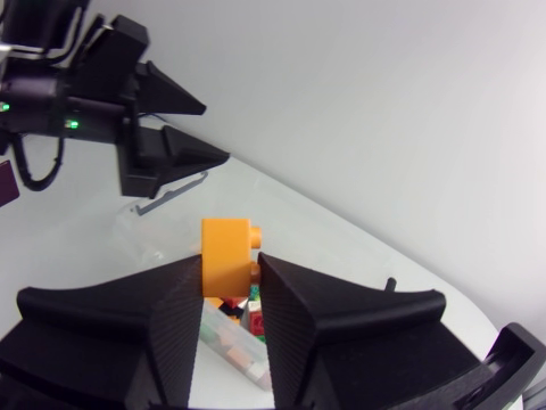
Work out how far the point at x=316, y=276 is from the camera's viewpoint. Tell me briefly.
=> The camera is 72 mm from the point at x=316, y=276.
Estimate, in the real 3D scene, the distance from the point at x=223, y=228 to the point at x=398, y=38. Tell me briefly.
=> Estimated: 499 mm.
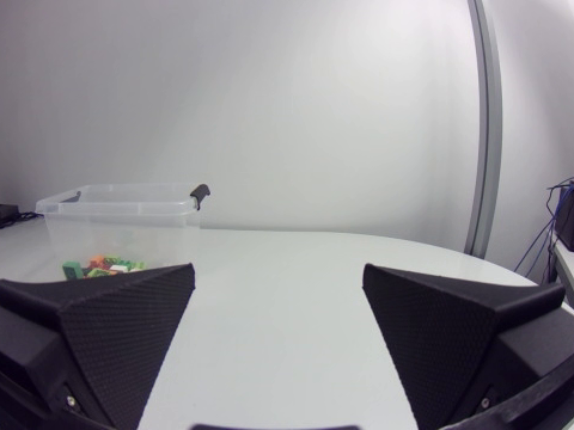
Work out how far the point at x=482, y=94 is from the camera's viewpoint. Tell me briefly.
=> The camera is 531 mm from the point at x=482, y=94.
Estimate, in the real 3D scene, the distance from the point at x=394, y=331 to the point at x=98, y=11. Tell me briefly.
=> Estimated: 1167 mm.
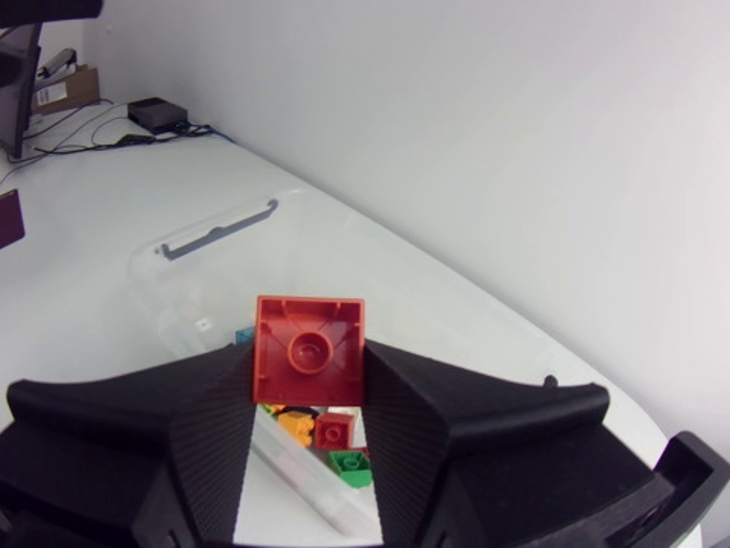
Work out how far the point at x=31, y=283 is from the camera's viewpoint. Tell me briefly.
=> The camera is 330 mm from the point at x=31, y=283.
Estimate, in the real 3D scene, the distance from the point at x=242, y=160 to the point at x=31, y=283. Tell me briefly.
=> Estimated: 537 mm.
